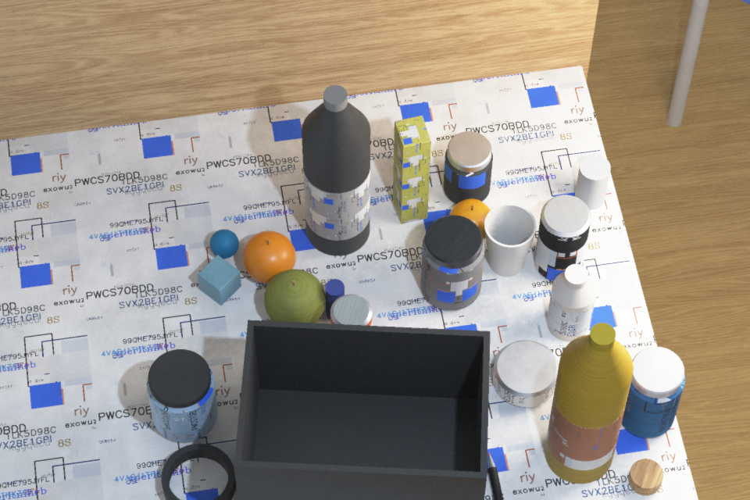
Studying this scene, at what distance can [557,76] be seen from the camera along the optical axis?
293.6 cm

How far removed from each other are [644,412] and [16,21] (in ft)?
3.131

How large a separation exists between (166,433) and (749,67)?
1.780 metres

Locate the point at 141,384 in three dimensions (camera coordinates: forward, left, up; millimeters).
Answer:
(2669, 306, -176)

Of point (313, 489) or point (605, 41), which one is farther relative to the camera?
point (605, 41)

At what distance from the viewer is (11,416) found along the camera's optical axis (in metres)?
2.644

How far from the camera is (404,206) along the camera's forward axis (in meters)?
2.765

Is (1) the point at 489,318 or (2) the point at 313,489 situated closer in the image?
(2) the point at 313,489

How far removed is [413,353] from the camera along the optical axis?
100.83 inches

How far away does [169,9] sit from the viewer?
2689mm

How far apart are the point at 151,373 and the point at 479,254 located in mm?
450

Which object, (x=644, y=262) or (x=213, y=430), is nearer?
(x=213, y=430)

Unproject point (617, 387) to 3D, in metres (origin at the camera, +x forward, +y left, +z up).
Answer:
(2.399, -0.285, -0.161)

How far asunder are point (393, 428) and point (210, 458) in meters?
0.238

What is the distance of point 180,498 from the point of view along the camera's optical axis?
2585 mm

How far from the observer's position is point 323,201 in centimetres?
266.7

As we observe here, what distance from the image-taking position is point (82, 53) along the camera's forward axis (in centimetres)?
273.7
